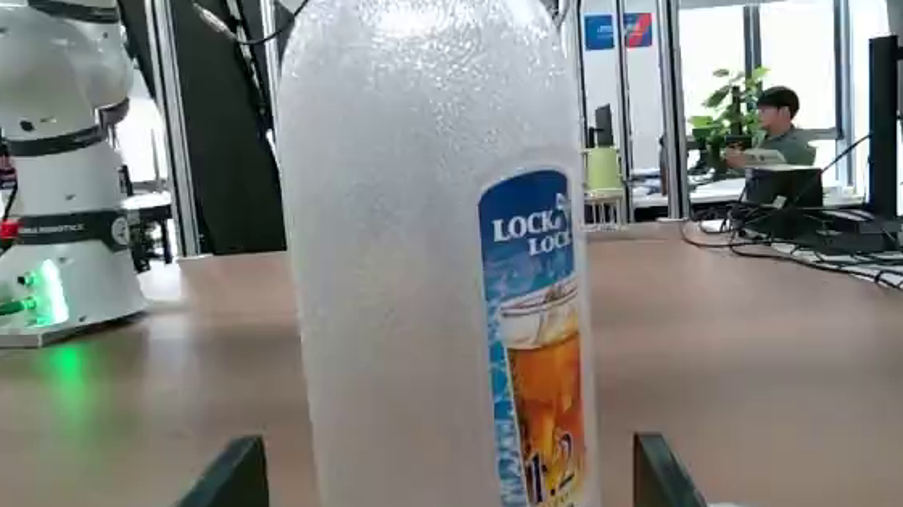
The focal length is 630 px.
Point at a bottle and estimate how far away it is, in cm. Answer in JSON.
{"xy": [440, 235], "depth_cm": 15.3}
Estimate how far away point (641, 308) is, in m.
0.698
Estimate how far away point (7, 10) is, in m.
0.682
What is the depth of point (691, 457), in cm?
35.4
